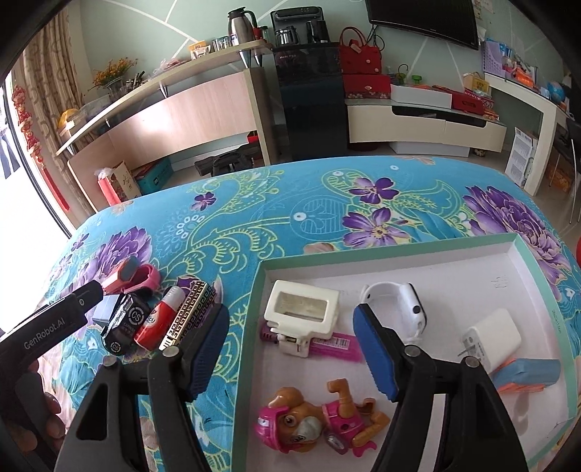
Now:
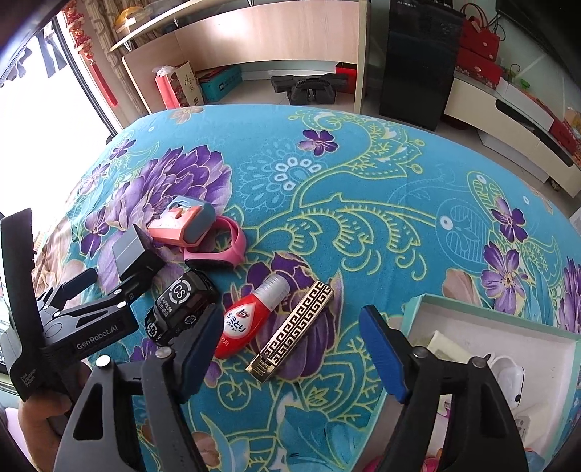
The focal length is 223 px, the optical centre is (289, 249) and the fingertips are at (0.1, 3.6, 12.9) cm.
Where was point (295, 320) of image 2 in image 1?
[185, 307]
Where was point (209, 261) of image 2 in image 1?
[139, 291]
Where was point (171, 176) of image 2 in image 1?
[115, 252]
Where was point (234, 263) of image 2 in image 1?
[152, 288]
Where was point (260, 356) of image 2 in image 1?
[166, 336]
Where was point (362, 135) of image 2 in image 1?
[234, 185]
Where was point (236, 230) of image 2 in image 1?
[151, 268]
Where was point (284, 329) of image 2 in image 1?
[179, 314]
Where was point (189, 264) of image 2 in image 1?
[135, 299]
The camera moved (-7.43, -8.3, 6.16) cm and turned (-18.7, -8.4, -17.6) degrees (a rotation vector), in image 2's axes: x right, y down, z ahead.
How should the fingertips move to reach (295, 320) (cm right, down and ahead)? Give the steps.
In image 1: (185, 307)
Lens distortion: noticeable, but triangulation still works here
Corrected for the turn = (185, 307) rotated by (18.7, 8.4, 17.6) degrees = (222, 206)
Disparity in y = 206 - 320 = -114 px
Pixels from centre = 206 - 249 = -43 px
Depth = (focal length × move down - pixels from centre × move ahead) / disparity = (223 × (-8.3) - (-43) × 6.16) / (-114) = (-1850.9 - (-264.88)) / (-114) = -1586.02 / (-114) = 13.9 cm
Right of the camera ≈ 0.4 cm
Down from the camera ≈ 4.6 cm
Offset = (right, down, depth) - fingertips = (0.4, 4.6, 13.9) - (0.1, 3.6, 12.9) = (0.3, 1.0, 1.0) cm
Between the fingers? maybe
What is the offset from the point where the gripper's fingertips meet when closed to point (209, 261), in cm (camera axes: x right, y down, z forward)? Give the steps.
In image 1: (139, 291)
Lens distortion: noticeable, but triangulation still works here
Corrected for the turn = (139, 291) rotated by (18.7, 8.4, 17.6) degrees = (185, 178)
Disparity in y = 178 - 261 = -83 px
Pixels from centre = 178 - 249 = -71 px
Depth = (focal length × move down - pixels from centre × move ahead) / disparity = (223 × (-8.3) - (-71) × 6.16) / (-83) = (-1850.9 - (-437.36)) / (-83) = -1413.54 / (-83) = 17.0 cm
Right of the camera ≈ -6.4 cm
Down from the camera ≈ 0.9 cm
Offset = (right, down, depth) - fingertips = (-6.4, 0.9, 17.0) - (0.1, 3.6, 12.9) = (-6.5, -2.7, 4.1) cm
Between the fingers? no
